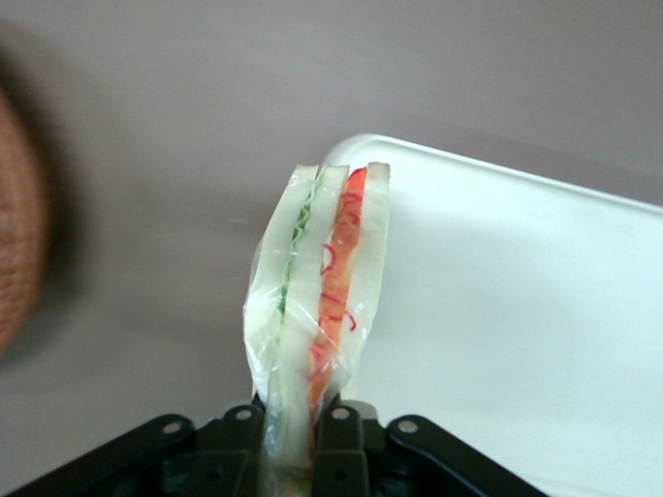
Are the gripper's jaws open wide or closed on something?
The gripper's jaws are closed on something.

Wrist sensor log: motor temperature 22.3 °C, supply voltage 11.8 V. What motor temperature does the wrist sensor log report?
The log reports a motor temperature of 22.3 °C.

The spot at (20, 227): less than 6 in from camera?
No.

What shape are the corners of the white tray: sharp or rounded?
The white tray's visible corner is rounded.

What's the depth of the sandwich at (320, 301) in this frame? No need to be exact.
5 in or so.

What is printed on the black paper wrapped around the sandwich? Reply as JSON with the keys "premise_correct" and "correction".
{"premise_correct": false, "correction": "The wrapping is clear and see-through, not black paper."}

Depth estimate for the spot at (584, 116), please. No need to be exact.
11 in or so.

